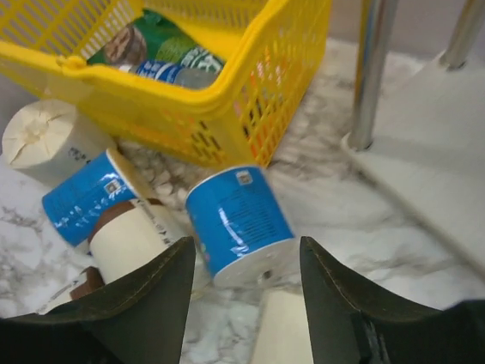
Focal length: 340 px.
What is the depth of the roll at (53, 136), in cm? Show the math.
Physical size: about 11.5 cm
Edge pixels: (10, 166), (85, 116)
Apparent size = sqrt((85 - 10)^2 + (166 - 116)^2) = 90 px
Depth = focal length * physical size / apparent size = 340 * 11.5 / 90 = 43.4 cm
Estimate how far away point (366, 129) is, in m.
0.359
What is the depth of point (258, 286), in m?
0.423
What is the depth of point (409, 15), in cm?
46.6
